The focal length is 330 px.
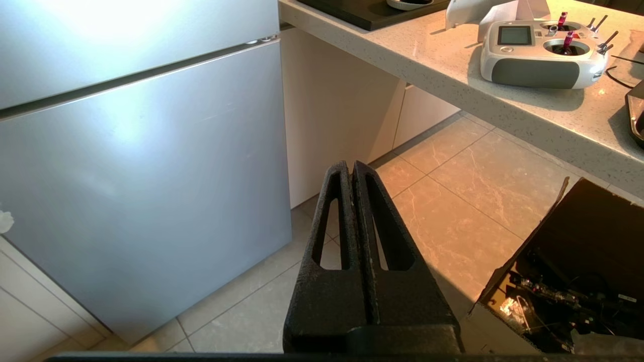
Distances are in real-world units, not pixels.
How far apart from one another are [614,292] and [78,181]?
1.49 m

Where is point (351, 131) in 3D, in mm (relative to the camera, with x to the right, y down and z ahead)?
(102, -180, 1210)

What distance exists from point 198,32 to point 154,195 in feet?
1.20

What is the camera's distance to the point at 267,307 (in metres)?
1.07

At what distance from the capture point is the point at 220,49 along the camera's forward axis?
64.1 centimetres

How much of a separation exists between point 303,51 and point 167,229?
22.50 inches

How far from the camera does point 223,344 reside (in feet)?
3.25

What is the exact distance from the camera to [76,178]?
1.961ft

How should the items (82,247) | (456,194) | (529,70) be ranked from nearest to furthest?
(529,70) → (82,247) → (456,194)

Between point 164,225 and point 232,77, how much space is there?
395 mm

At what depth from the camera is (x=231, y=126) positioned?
29.96 inches

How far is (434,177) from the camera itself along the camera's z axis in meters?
1.50

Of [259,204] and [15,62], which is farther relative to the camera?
[259,204]

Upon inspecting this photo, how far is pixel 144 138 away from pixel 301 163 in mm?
558

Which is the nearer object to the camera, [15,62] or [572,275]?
[15,62]

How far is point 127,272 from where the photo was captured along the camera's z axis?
0.80 meters

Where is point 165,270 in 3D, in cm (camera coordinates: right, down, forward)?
(-43.1, 24.4, 87.7)

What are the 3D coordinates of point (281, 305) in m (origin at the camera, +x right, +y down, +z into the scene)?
(-0.140, 0.413, 1.072)

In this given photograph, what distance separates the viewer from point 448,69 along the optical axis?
50.6cm

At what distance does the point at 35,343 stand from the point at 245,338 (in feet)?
1.81

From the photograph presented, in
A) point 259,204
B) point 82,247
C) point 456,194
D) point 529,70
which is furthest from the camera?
point 456,194

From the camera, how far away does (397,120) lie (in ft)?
4.54

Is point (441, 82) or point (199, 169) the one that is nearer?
point (441, 82)
